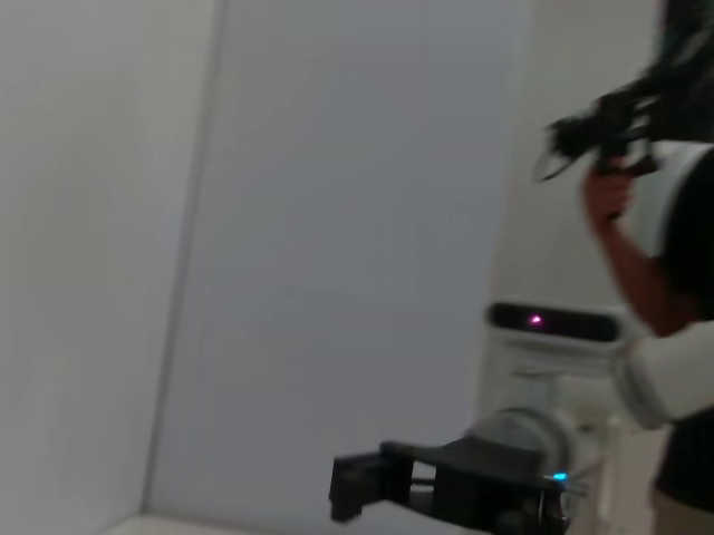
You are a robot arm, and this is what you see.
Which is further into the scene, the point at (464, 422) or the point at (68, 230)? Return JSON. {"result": "point at (464, 422)"}
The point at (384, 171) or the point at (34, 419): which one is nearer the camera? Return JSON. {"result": "point at (34, 419)"}
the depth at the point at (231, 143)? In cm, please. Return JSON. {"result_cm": 83.3}
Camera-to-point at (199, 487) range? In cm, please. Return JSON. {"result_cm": 81.3}
